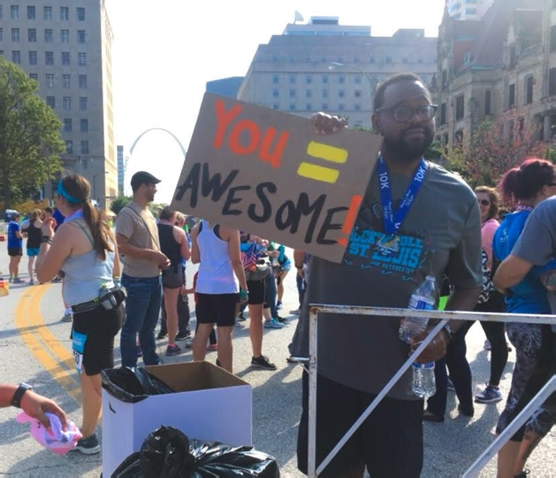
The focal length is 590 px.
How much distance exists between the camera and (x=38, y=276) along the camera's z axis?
3859mm

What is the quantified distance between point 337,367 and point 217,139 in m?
1.04

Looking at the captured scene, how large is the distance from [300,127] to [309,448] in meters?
1.24

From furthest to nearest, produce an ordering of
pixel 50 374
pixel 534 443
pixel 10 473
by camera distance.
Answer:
pixel 50 374 → pixel 10 473 → pixel 534 443

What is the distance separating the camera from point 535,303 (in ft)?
10.2

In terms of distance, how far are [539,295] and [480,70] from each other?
54022 mm

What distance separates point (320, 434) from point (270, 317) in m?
6.14

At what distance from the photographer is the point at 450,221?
7.37 ft

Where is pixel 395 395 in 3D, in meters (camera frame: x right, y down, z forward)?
(0.44, 0.59, 2.22)

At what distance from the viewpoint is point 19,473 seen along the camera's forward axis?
377 centimetres

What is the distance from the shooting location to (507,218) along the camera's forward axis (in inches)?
136

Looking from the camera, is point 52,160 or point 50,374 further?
point 52,160

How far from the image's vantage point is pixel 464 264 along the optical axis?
2.35 m

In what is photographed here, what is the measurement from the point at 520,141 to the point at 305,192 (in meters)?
37.3

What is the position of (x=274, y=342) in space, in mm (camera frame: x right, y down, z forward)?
(-47, 1301, 7422)

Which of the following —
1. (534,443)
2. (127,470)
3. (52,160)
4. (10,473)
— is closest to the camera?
(127,470)

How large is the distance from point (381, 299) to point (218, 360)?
10.6 ft

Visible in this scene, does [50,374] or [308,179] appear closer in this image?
[308,179]

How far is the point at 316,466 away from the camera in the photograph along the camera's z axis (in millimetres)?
2289

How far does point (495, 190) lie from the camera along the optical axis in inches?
218

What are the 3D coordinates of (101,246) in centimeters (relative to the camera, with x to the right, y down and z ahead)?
(-118, 5, 393)

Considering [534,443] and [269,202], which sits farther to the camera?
[534,443]

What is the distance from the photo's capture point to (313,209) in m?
2.33
